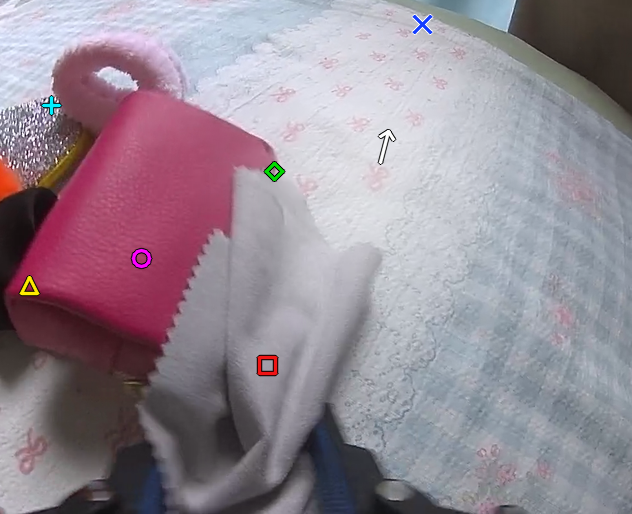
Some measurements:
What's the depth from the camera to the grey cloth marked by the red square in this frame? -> About 10.2 centimetres from the camera.
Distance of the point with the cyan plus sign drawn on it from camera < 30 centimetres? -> Yes
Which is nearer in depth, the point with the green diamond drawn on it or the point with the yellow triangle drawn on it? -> The point with the yellow triangle drawn on it.
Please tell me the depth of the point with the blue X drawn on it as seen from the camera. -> Approximately 31.0 centimetres.
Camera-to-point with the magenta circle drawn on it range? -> 9.7 centimetres, roughly.
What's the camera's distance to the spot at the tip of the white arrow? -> About 21.0 centimetres from the camera.
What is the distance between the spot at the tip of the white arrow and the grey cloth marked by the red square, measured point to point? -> It's about 15.6 centimetres.
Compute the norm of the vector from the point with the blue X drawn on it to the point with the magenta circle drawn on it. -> approx 33.7 centimetres
